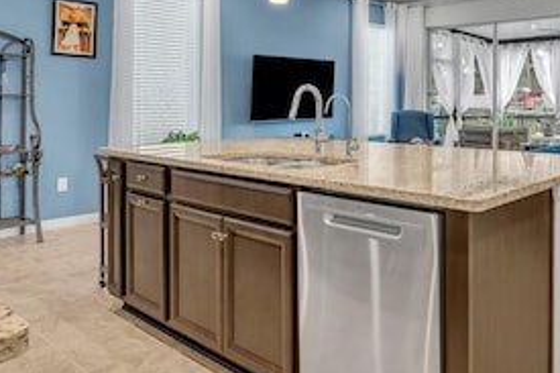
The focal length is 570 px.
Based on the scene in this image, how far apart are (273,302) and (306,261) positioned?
277 mm

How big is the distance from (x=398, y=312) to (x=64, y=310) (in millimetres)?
2319

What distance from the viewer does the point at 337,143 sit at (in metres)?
3.45

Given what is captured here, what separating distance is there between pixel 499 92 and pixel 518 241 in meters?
6.25

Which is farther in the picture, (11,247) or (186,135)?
(186,135)

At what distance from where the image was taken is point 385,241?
1.79 meters

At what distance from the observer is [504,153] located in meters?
2.55

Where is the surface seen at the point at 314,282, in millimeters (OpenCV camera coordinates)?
(137, 324, 2076)

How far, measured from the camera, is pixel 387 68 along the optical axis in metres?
8.26

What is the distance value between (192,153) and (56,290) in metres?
1.52

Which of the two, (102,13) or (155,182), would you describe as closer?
(155,182)

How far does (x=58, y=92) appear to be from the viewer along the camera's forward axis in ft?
17.5

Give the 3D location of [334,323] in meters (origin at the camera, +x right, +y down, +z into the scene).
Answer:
(0.20, 0.45, 2.03)

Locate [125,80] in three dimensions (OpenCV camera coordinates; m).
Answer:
(-1.39, -1.01, 5.53)

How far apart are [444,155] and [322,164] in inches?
21.9

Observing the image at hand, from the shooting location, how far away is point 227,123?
21.7ft

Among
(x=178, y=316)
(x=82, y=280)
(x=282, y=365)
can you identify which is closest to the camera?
(x=282, y=365)

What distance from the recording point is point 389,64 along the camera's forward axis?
27.1ft

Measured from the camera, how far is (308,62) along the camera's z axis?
23.1 feet

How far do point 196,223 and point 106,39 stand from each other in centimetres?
348

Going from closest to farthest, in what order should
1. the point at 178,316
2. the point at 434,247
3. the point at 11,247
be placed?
the point at 434,247 → the point at 178,316 → the point at 11,247

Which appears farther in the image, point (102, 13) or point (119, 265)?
point (102, 13)

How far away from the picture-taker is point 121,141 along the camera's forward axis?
5615 millimetres
